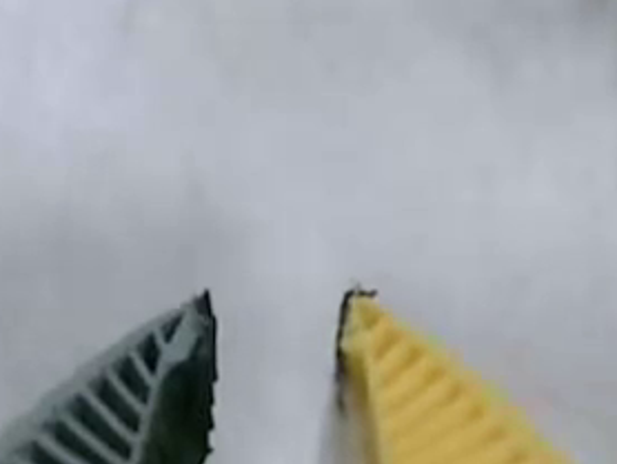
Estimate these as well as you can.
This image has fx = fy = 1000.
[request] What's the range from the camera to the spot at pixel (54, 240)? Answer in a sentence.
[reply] The estimated depth of the spot at pixel (54, 240) from the camera is 0.165 meters.
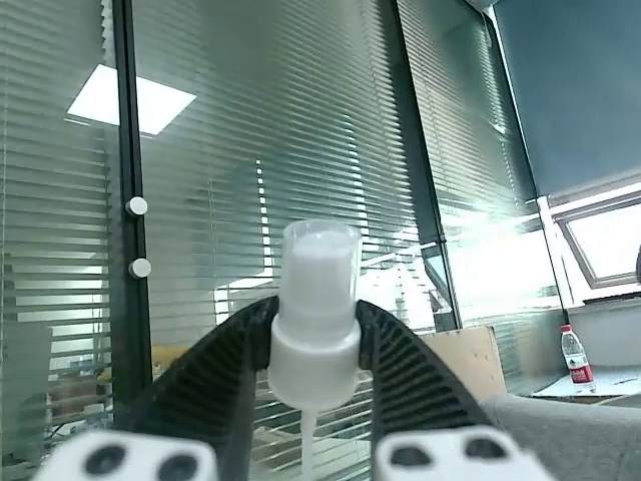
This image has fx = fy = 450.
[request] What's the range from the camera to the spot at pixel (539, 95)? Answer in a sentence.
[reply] The estimated depth of the spot at pixel (539, 95) from the camera is 2.313 meters.
